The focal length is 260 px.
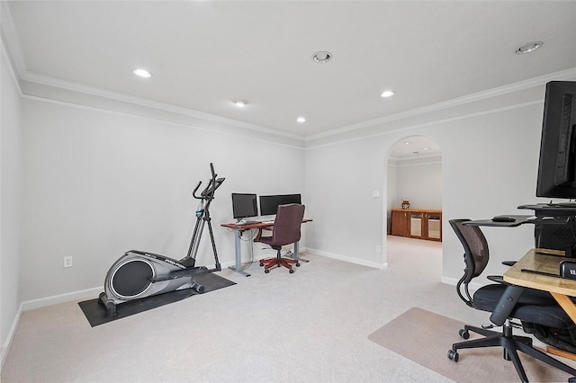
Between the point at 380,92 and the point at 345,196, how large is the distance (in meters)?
2.03

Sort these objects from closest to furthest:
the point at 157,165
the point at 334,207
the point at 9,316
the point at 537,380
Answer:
1. the point at 537,380
2. the point at 9,316
3. the point at 157,165
4. the point at 334,207

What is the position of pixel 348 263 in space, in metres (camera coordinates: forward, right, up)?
(4.44, 1.03, -1.23)

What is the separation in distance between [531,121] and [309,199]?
3493 millimetres

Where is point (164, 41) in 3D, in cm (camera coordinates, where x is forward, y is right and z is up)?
(209, -99, 120)

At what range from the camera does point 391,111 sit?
3.87m

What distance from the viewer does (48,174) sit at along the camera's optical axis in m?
2.74

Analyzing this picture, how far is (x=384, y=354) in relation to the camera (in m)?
1.89

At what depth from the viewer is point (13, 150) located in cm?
215

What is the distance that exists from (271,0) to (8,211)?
2.52 m

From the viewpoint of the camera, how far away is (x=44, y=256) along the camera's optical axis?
2715mm

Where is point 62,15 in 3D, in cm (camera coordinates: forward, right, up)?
(180, -155, 121)

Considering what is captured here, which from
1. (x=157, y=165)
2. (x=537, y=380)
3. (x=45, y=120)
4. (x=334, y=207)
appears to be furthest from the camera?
(x=334, y=207)

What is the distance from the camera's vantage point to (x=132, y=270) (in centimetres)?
274

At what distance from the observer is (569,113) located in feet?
3.72

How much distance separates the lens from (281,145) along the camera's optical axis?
199 inches

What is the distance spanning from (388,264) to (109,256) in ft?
13.1

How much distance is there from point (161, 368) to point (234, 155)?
314 centimetres

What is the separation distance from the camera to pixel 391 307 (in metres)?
2.71

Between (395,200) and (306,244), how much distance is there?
3.99m

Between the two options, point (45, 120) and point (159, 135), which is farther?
point (159, 135)

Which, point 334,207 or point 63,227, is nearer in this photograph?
point 63,227
